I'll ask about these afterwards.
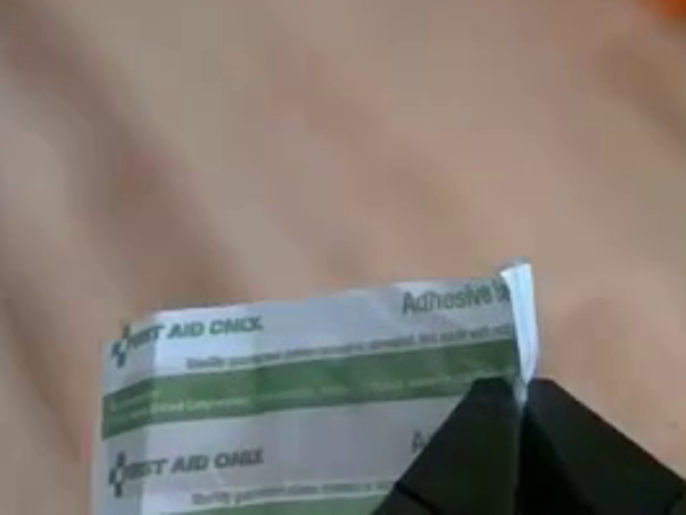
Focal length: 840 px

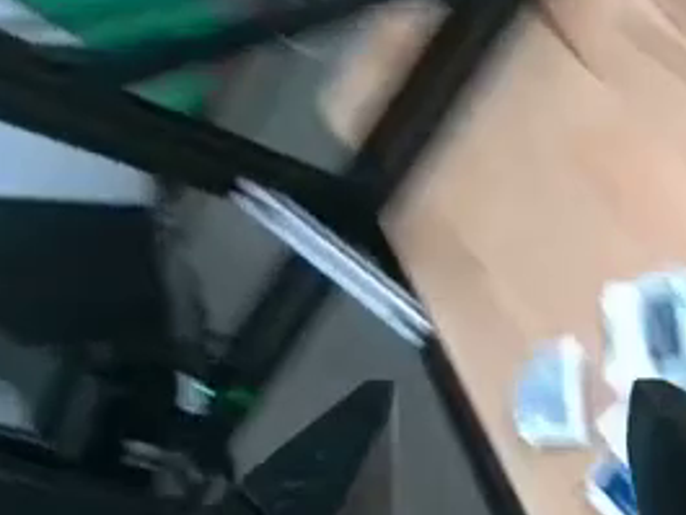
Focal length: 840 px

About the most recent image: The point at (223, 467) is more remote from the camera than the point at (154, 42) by 22 centimetres.
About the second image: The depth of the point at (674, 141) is 41 centimetres.
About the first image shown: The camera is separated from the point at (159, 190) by 35 centimetres.
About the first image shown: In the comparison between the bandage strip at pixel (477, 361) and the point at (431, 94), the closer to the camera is the bandage strip at pixel (477, 361).
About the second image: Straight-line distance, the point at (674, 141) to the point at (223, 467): 48 centimetres.
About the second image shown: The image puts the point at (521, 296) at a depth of 48 centimetres.
